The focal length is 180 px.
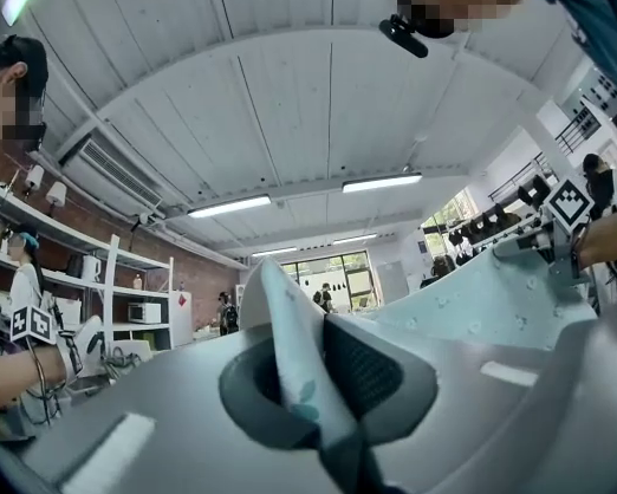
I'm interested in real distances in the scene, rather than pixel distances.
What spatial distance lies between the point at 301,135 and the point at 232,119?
2.513 feet

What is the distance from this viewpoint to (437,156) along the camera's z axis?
88.23 inches

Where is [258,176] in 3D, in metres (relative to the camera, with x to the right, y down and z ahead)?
(-0.720, -0.979, 2.362)

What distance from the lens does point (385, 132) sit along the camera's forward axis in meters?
1.81

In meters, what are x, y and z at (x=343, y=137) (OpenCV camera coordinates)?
(0.401, -1.305, 1.862)

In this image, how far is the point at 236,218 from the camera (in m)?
3.44

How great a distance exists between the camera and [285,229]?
4387mm

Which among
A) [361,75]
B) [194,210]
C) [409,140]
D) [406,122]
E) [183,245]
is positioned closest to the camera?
[361,75]

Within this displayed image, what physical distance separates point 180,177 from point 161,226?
105.9 cm

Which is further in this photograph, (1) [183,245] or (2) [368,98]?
(1) [183,245]

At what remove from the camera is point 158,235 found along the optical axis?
2.74 meters

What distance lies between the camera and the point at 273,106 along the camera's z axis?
1403 millimetres

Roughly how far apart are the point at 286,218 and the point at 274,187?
1175mm

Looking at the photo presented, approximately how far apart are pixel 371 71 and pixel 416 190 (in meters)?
2.84

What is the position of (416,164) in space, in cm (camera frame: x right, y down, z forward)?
(178.7, -135.1, 244.7)

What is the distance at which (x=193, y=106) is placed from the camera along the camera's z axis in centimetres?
122.4

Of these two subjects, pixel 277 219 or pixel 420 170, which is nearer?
pixel 420 170

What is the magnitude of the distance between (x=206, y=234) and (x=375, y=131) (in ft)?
13.23

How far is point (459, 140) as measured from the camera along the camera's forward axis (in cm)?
186.5

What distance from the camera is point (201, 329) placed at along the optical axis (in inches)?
145.15

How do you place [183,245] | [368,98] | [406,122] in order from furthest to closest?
[183,245], [406,122], [368,98]

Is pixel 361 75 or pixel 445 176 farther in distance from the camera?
pixel 445 176

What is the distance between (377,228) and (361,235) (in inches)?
19.54
